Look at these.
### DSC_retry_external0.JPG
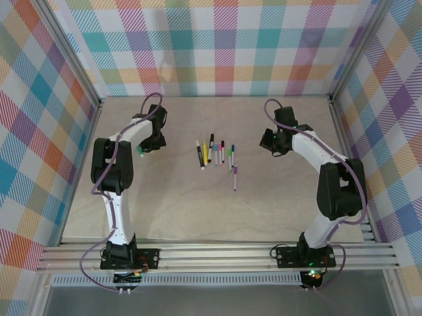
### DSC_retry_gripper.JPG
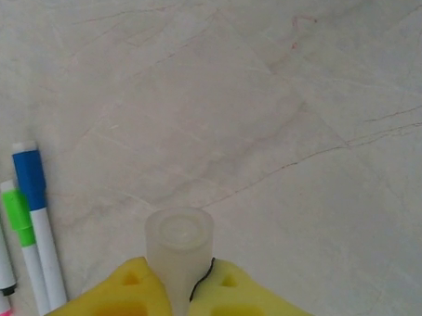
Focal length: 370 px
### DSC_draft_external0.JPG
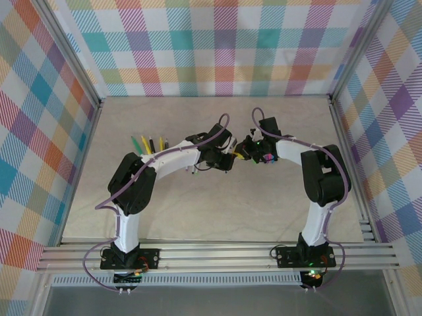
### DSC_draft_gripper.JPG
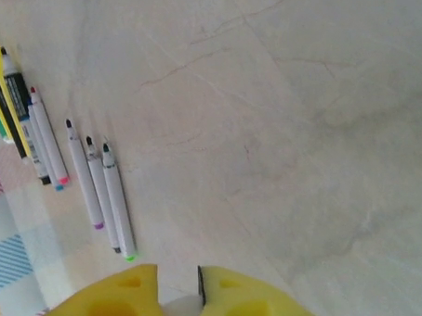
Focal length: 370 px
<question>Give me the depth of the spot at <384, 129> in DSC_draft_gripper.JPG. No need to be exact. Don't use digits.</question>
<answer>ten centimetres</answer>
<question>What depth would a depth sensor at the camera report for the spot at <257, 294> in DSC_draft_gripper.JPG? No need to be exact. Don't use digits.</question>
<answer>eight centimetres</answer>
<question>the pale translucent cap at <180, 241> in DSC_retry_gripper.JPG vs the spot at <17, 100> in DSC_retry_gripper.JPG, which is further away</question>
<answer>the spot at <17, 100> in DSC_retry_gripper.JPG</answer>
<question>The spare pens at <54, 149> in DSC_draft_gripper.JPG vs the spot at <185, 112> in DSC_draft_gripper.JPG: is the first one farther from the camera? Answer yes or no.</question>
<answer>yes</answer>
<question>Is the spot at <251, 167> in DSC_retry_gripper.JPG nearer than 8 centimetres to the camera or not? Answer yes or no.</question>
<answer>no</answer>
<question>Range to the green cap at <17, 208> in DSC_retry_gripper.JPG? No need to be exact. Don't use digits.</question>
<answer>twenty-one centimetres</answer>
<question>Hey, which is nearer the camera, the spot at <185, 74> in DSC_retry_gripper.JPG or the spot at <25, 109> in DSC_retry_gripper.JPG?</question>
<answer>the spot at <185, 74> in DSC_retry_gripper.JPG</answer>
